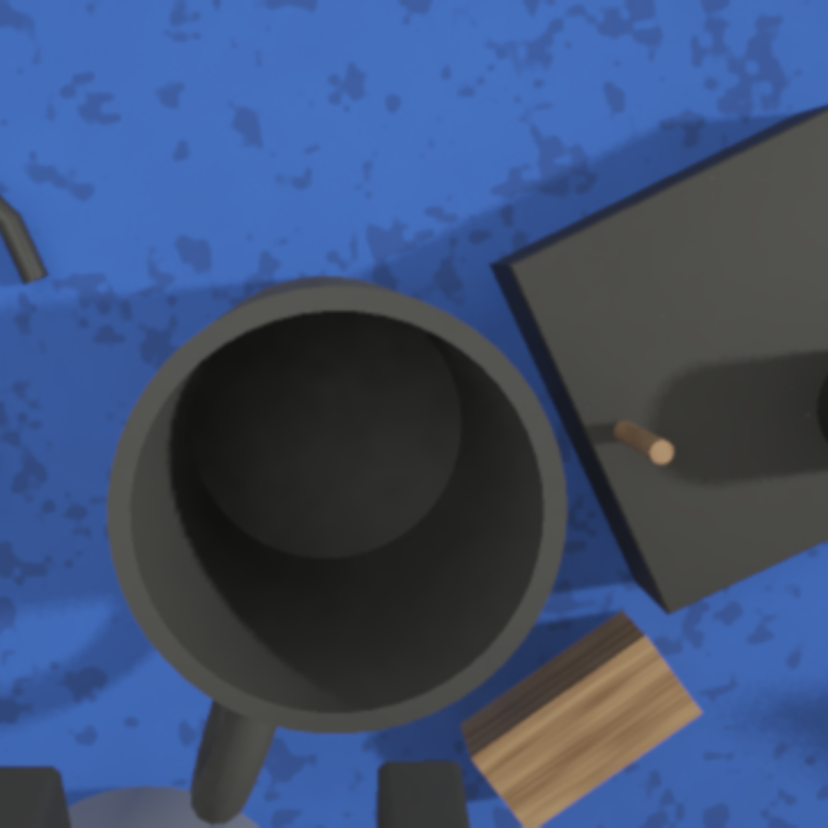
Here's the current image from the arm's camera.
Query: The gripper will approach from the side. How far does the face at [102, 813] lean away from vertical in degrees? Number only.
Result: 7
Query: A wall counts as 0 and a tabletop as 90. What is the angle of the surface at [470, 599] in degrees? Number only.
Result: 0
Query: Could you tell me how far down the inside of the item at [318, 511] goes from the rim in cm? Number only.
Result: 9
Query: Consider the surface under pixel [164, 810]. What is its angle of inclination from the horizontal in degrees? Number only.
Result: 83
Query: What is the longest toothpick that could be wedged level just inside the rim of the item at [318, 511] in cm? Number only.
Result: 7
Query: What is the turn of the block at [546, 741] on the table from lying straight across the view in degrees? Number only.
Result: 36
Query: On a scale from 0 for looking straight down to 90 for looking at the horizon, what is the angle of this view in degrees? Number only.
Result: 11
